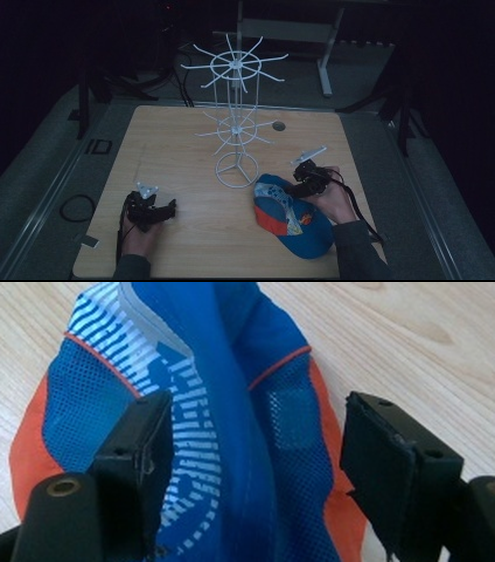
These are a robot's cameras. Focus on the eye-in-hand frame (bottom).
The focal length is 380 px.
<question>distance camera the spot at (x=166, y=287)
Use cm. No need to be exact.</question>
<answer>13 cm</answer>
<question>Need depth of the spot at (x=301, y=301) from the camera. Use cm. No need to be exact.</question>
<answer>22 cm</answer>
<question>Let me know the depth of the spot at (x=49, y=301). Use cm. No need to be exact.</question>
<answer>21 cm</answer>
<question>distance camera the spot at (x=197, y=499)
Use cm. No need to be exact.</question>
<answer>14 cm</answer>
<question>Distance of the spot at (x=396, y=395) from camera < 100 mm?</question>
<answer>nope</answer>
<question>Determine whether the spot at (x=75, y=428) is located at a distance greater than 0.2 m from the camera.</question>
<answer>nope</answer>
